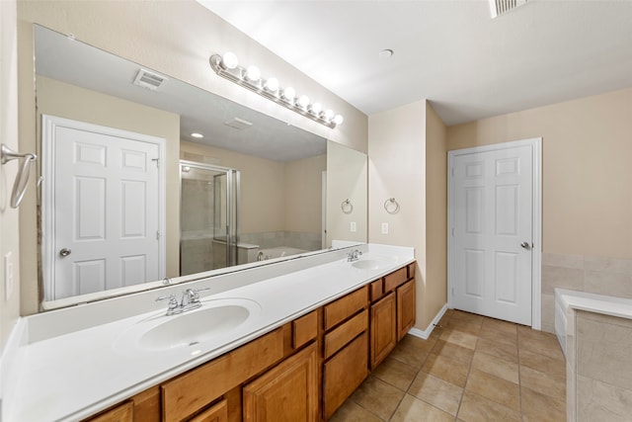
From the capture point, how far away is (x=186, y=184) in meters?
1.32

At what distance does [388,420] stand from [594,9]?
2570mm

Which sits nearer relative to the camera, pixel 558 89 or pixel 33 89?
pixel 33 89

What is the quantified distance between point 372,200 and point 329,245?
77 cm

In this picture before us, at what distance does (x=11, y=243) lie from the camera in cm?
74

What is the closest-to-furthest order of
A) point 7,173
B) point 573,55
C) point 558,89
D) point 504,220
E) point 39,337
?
1. point 7,173
2. point 39,337
3. point 573,55
4. point 558,89
5. point 504,220

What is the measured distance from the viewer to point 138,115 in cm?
112

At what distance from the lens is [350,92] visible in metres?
2.23

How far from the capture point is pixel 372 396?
1.66 m

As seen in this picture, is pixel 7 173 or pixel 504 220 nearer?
pixel 7 173

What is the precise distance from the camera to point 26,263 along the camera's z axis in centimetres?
85

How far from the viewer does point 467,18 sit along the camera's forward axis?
1.39 m

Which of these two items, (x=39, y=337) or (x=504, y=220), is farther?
(x=504, y=220)

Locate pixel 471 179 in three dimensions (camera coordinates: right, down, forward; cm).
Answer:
(186, -38, 292)

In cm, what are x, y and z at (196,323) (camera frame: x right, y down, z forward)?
(-56, 52, 114)

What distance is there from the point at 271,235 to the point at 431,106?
206 cm

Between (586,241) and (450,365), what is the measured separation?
1.78 metres

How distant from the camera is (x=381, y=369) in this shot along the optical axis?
195cm

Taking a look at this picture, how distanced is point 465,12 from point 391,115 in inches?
48.3

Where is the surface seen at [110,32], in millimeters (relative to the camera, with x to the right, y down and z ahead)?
(-853, -740, 1014)

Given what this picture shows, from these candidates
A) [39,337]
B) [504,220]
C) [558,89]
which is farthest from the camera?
[504,220]

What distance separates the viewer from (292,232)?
6.38ft

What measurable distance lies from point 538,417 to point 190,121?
269 cm
